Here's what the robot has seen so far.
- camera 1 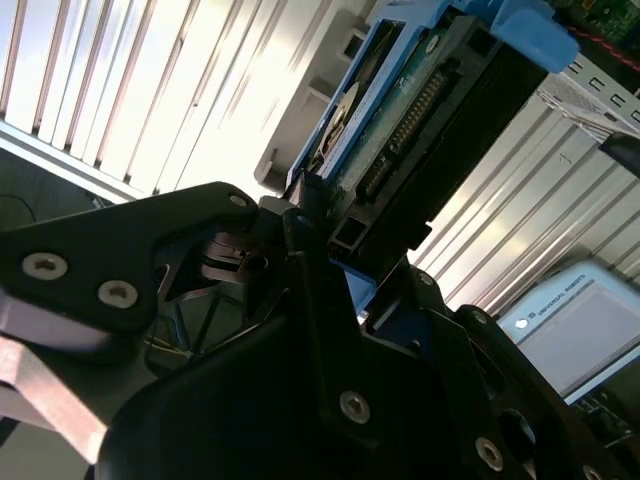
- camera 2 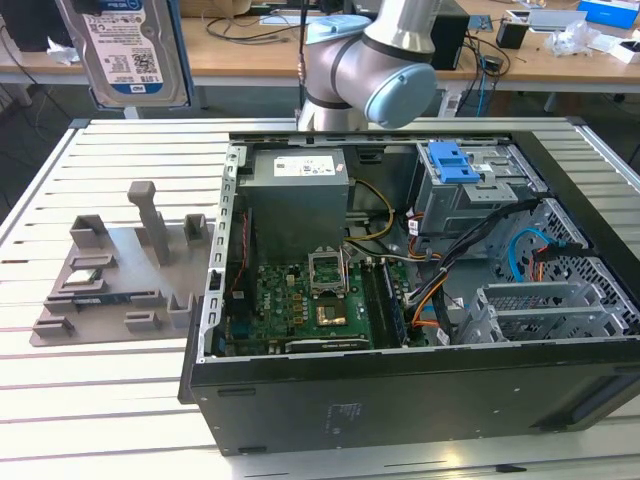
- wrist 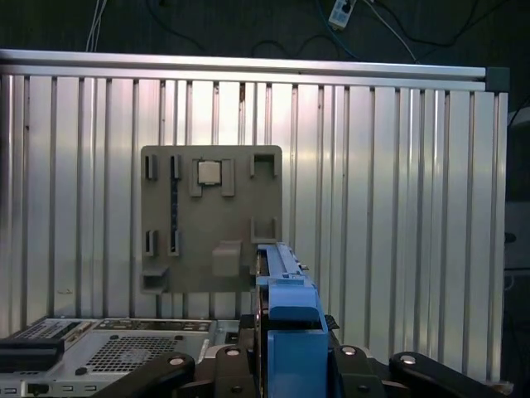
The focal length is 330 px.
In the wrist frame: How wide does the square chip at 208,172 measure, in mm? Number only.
32

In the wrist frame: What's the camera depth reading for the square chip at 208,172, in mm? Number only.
477

